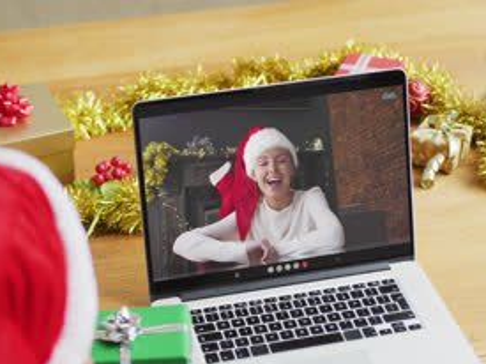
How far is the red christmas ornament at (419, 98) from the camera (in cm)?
146.7
